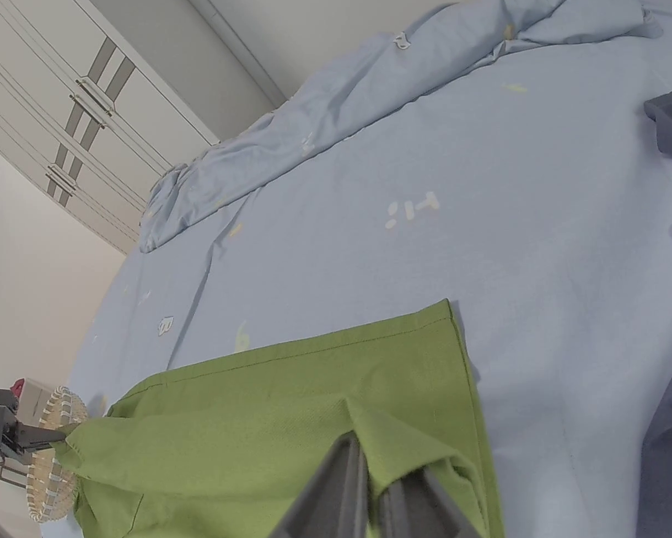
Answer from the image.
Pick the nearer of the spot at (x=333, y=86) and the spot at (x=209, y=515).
The spot at (x=209, y=515), it seems.

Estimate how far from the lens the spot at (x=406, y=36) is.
40.3 cm, roughly.

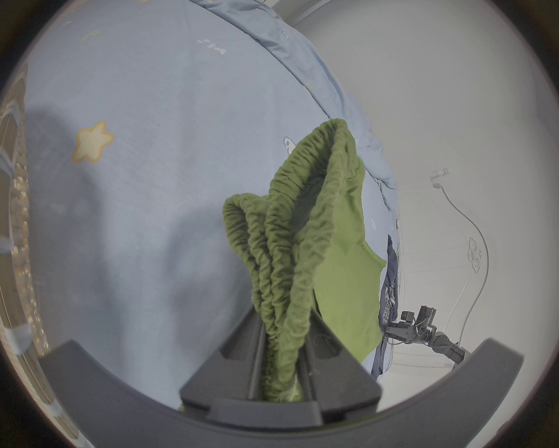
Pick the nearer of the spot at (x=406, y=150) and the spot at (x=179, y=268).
The spot at (x=179, y=268), it seems.

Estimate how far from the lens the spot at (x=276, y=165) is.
17.9 cm, roughly.

